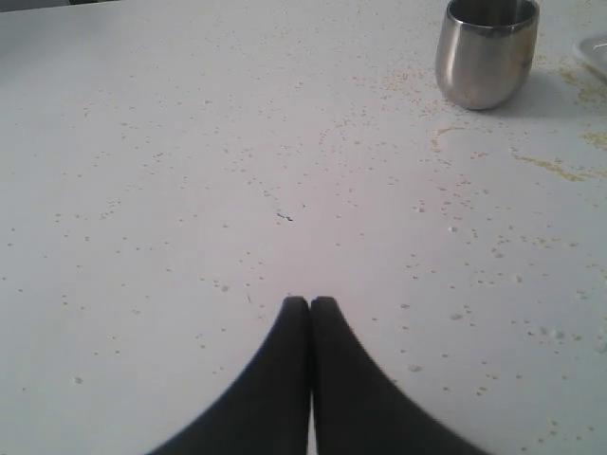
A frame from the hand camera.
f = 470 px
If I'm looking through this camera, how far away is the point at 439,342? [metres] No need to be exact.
0.25
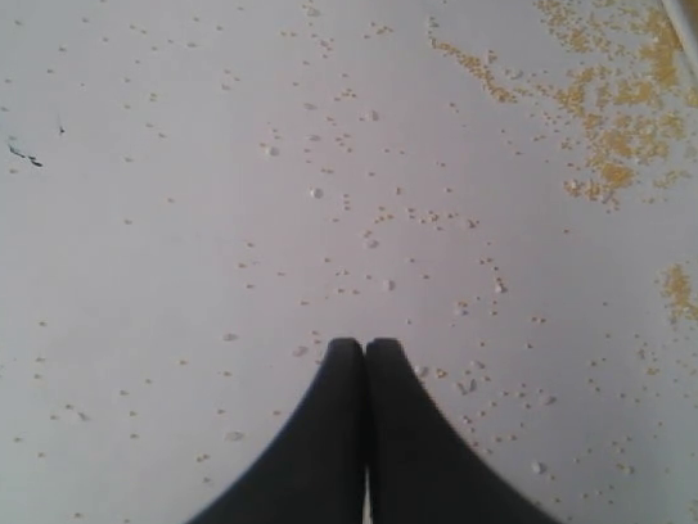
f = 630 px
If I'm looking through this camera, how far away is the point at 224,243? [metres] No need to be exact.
0.26
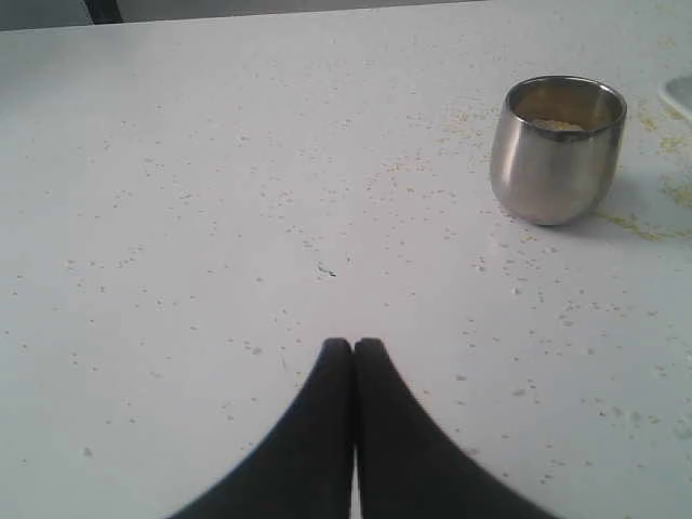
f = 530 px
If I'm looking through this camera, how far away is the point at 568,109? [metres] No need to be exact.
0.35
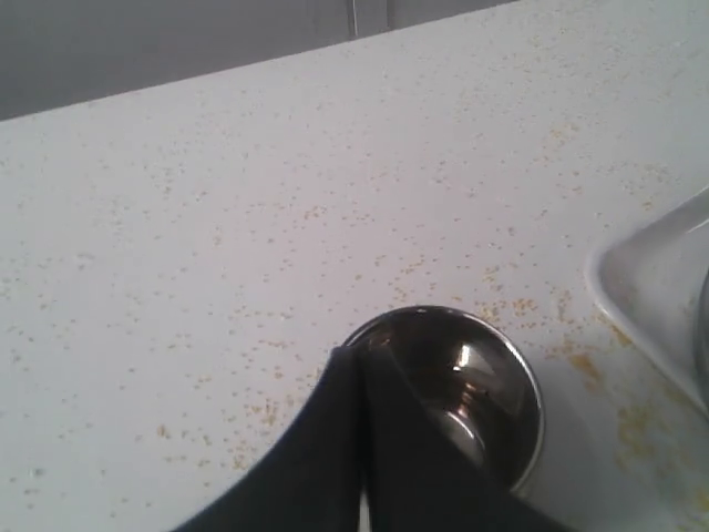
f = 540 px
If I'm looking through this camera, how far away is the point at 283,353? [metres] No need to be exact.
0.26
